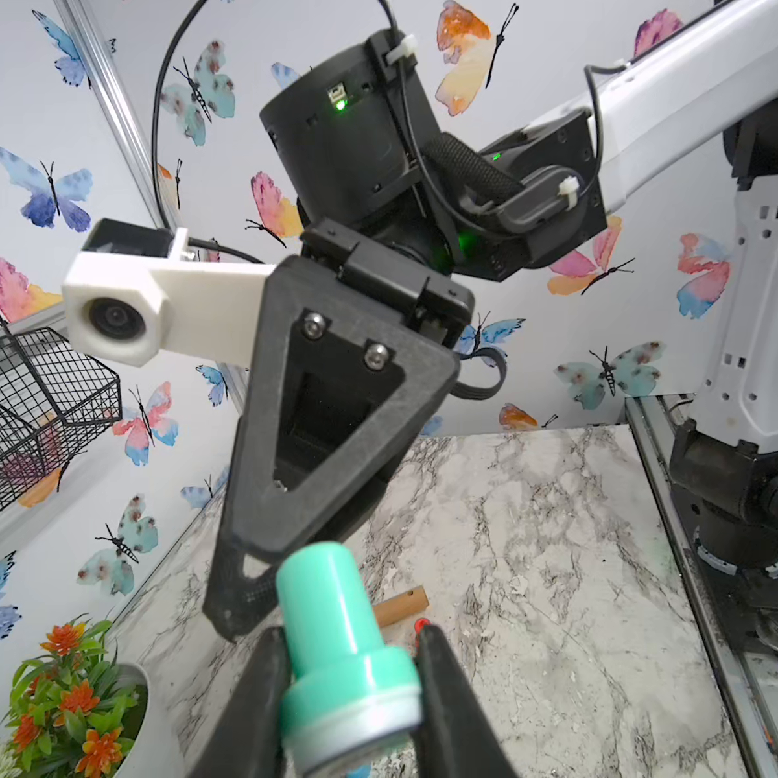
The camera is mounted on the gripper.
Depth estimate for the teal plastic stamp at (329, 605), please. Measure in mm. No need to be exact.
Its depth is about 83 millimetres.
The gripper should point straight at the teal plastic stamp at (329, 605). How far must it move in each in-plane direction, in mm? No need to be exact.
I'd say 2 millimetres left and 17 millimetres up.
